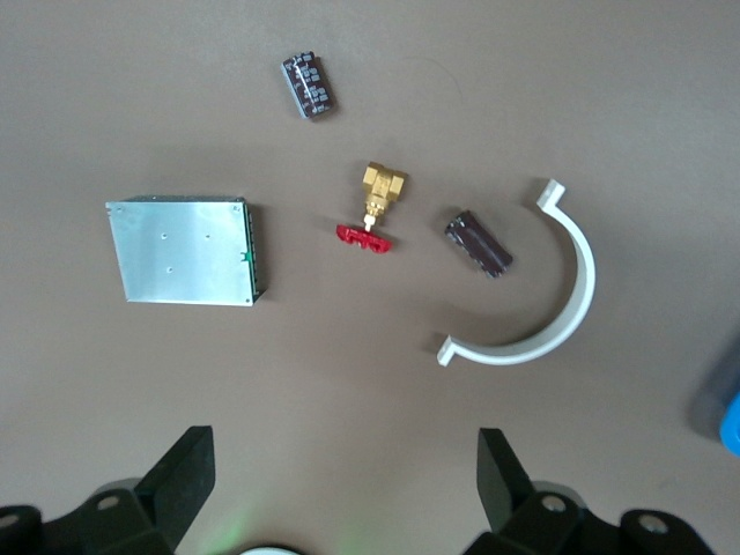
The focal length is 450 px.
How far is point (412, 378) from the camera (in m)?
0.48
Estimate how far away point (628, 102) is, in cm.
36.8
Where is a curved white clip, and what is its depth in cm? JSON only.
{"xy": [527, 349], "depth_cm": 43.2}
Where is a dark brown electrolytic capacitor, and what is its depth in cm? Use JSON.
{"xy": [464, 230], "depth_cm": 40.1}
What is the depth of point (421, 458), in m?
0.51
